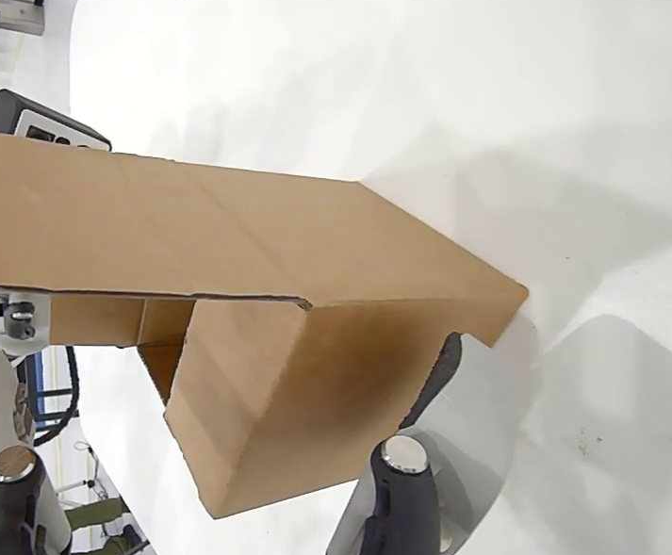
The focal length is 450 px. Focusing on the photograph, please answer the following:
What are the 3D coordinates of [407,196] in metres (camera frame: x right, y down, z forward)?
(0.023, -0.028, 0.174)

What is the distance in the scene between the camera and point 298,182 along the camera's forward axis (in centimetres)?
15.7

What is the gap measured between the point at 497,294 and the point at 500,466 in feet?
0.18

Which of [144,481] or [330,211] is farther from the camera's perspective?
[144,481]

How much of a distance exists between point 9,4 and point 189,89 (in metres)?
3.96

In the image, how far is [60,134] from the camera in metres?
0.23

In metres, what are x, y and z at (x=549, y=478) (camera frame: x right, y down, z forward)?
(0.059, 0.056, 0.134)

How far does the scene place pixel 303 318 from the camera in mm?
91

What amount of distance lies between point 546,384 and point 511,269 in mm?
34

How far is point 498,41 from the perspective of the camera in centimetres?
14.9

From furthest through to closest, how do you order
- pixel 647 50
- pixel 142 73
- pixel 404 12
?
pixel 142 73 → pixel 404 12 → pixel 647 50

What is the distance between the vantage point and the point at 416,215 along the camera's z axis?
171 millimetres

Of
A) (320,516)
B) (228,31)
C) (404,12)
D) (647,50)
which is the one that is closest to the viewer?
(647,50)

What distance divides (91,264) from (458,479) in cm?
7.6

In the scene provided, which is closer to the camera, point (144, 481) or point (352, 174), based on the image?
point (352, 174)

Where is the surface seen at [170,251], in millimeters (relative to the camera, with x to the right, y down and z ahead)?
(-33, -5, 85)

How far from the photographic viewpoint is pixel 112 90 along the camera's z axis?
0.43 metres

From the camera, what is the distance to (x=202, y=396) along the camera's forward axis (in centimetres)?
13.1

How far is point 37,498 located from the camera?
6.8cm

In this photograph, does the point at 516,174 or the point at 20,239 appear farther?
the point at 516,174

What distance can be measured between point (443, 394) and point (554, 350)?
0.06 metres

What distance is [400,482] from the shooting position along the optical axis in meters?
0.08

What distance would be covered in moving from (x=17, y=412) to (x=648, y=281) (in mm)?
152
